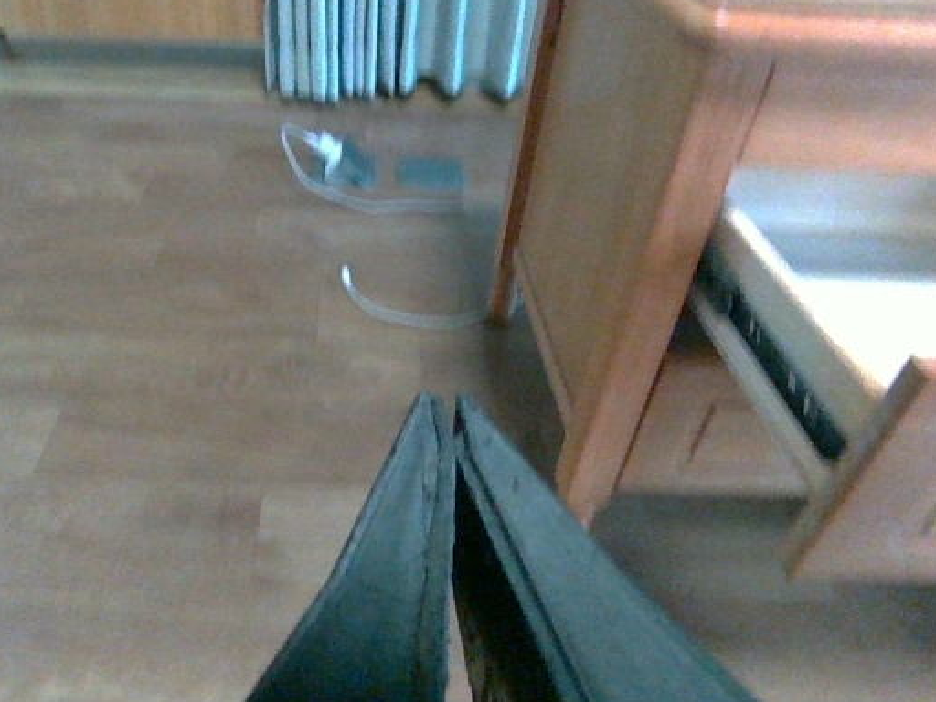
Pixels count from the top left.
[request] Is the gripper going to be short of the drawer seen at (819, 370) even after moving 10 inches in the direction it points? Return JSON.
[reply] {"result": false}
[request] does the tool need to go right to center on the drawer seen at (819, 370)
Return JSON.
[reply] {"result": true}
